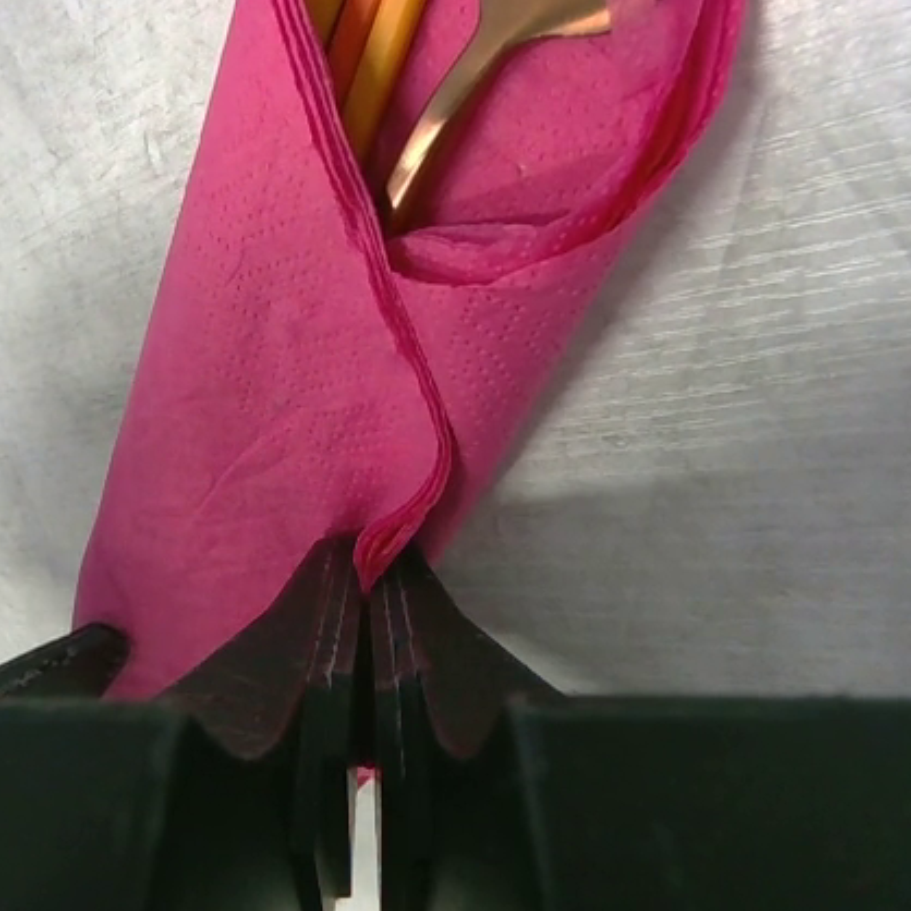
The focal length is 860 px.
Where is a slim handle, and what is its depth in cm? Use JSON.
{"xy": [484, 51], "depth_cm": 9.9}
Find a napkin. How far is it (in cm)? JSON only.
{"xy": [343, 378], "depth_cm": 12.3}
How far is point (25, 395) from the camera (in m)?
0.208
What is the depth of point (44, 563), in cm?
23.8
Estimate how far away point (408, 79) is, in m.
0.108
